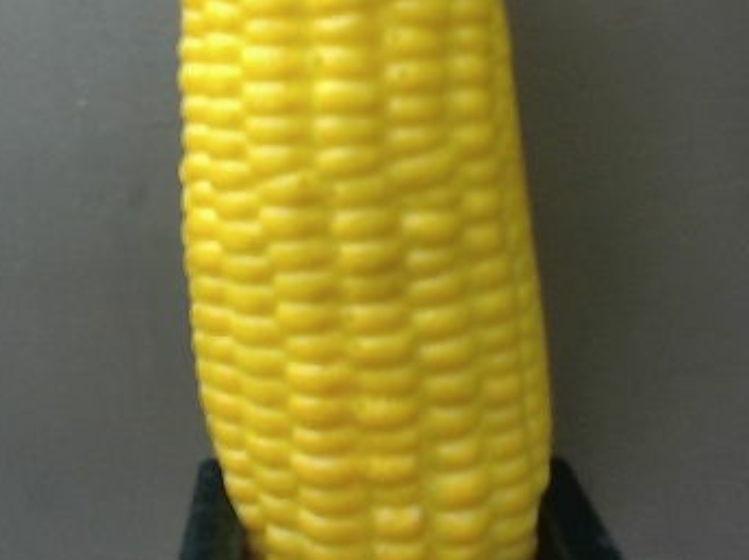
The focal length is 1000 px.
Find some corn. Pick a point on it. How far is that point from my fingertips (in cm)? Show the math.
Where the fingertips would meet: at (380, 518), depth ~ 16.0 cm
Corn: at (367, 322), depth ~ 12.2 cm
Ahead = object depth - fingertip depth = 12.2 - 16.0 = -3.8 cm
Right of the fingertips ~ -0.4 cm
Down from the fingertips ~ -3.8 cm
Total distance = sqrt(ahead**2 + right**2 + down**2) = sqrt((-3.8)**2 + (-0.4)**2 + (-3.8)**2) = 5.4 cm
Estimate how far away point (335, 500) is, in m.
0.13
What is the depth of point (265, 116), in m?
0.12
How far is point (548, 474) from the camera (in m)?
0.14
